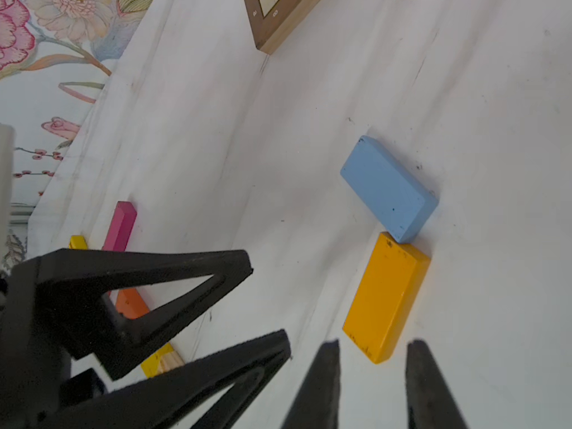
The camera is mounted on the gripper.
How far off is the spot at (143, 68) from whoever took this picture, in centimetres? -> 53.4 centimetres
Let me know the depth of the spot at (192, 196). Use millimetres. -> 408 millimetres
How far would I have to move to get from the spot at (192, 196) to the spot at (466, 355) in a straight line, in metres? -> 0.299 metres
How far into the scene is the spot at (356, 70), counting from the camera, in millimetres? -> 247 millimetres
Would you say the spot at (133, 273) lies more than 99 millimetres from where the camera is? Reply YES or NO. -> YES
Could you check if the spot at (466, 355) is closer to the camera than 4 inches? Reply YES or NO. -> NO
